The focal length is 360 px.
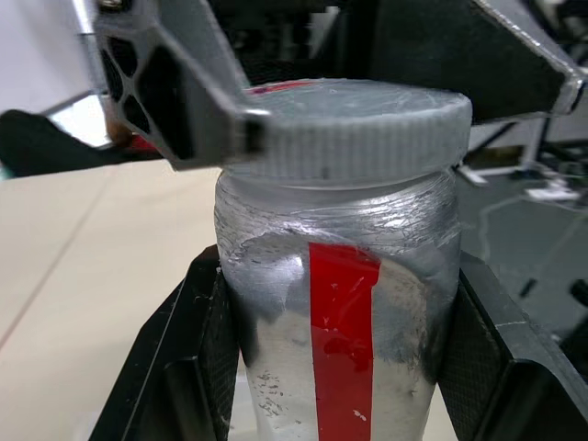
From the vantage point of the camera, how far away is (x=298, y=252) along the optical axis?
2.37 inches

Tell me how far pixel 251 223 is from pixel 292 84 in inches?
1.14

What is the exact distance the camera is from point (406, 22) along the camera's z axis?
0.071 meters

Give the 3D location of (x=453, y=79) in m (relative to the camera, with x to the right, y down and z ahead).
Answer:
(0.030, -0.026, 0.067)

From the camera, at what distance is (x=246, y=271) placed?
0.218 feet

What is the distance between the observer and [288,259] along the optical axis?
6.1 centimetres

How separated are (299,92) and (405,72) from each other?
0.082ft

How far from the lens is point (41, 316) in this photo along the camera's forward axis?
30.4 cm

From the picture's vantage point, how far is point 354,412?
74 mm

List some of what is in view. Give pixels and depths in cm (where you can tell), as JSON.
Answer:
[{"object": "red label", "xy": [344, 340], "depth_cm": 6.5}, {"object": "light-grey cap", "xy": [354, 128]}]

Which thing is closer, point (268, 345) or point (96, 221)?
point (268, 345)

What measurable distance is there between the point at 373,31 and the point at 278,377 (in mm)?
77

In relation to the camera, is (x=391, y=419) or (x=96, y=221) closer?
(x=391, y=419)

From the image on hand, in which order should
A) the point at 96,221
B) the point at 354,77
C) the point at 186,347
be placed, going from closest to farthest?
the point at 186,347, the point at 354,77, the point at 96,221

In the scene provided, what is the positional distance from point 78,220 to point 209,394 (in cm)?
45.6

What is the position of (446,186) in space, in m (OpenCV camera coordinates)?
(0.026, -0.006, 0.062)

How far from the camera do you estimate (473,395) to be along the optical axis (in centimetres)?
6.4

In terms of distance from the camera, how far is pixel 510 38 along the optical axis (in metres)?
0.057
